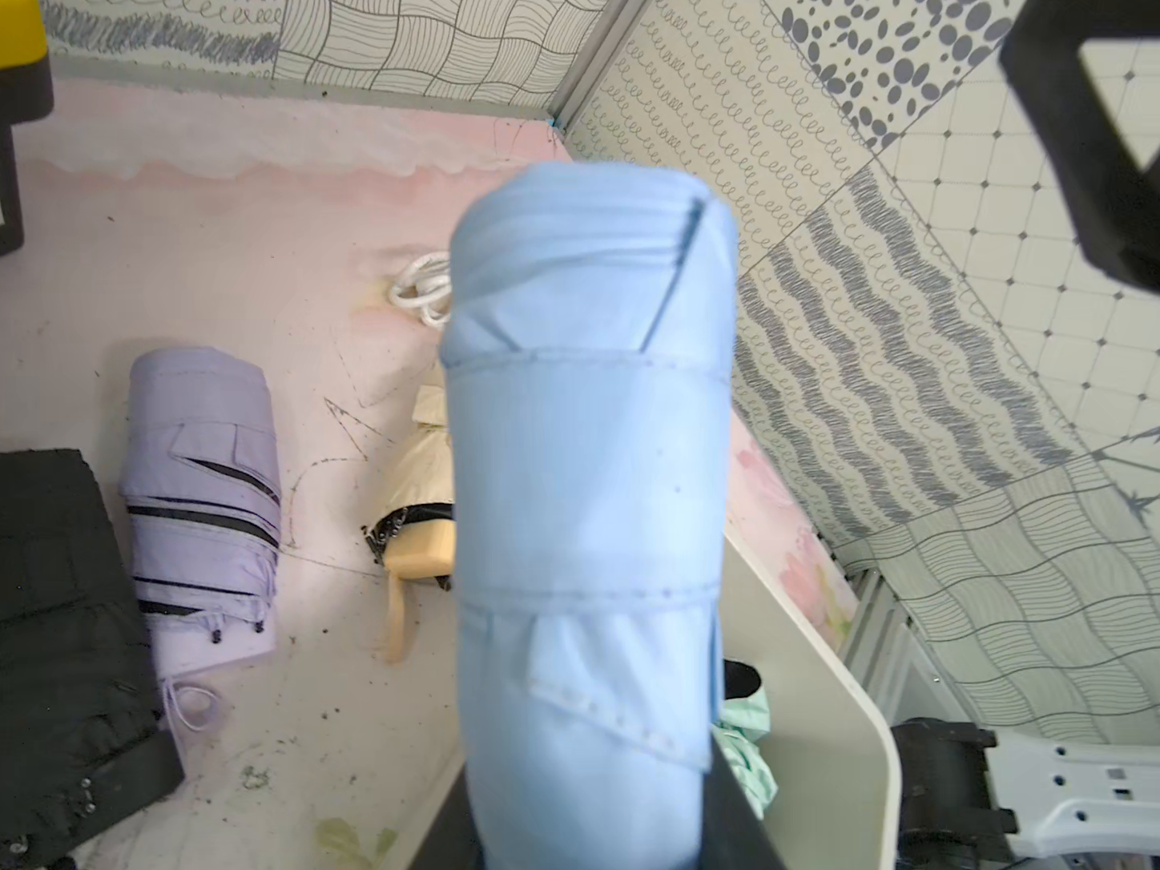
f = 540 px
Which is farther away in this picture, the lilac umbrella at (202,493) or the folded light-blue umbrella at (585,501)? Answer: The lilac umbrella
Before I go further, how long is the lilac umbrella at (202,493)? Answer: Approx. 16.1 cm
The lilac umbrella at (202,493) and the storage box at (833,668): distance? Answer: Approx. 37.6 cm
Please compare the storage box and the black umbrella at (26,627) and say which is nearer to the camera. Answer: The black umbrella
